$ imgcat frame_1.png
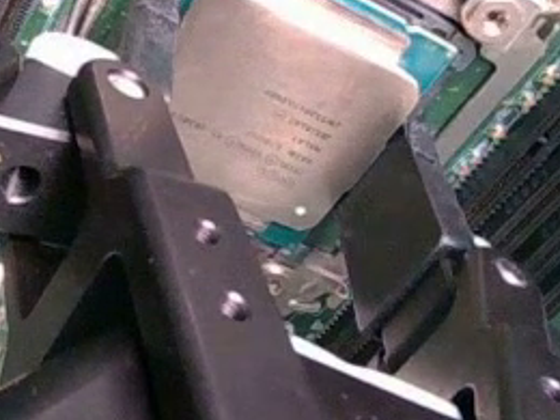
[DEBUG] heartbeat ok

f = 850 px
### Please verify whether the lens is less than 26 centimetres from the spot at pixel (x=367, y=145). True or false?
True

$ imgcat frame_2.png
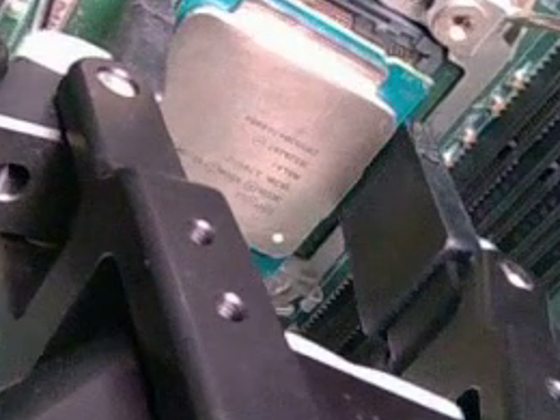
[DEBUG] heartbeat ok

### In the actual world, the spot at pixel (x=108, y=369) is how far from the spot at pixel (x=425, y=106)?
Estimated: 10.0 centimetres.

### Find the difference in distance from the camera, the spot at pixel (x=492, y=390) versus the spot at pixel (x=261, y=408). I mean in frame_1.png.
Roughly 2.7 centimetres.

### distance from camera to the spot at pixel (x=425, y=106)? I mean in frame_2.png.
Maybe 15.8 centimetres.

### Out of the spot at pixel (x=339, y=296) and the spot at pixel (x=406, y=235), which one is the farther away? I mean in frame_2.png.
The spot at pixel (x=339, y=296) is more distant.

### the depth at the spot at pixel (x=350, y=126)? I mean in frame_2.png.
It's about 14.5 centimetres away.

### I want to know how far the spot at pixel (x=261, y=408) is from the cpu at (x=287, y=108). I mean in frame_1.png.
Approximately 8.4 centimetres.

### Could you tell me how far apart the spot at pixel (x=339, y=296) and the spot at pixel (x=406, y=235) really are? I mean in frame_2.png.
The distance is about 5.7 centimetres.

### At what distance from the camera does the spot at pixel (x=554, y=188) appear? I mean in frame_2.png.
Roughly 16.9 centimetres from the viewpoint.

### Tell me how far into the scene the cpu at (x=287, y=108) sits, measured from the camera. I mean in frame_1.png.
The camera is 14.6 centimetres from the cpu at (x=287, y=108).

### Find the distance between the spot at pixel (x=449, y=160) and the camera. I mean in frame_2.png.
Estimated at 16.6 centimetres.

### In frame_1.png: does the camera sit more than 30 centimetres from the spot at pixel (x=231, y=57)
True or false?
False

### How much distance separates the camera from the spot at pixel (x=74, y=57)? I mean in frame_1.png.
Estimated at 11.6 centimetres.

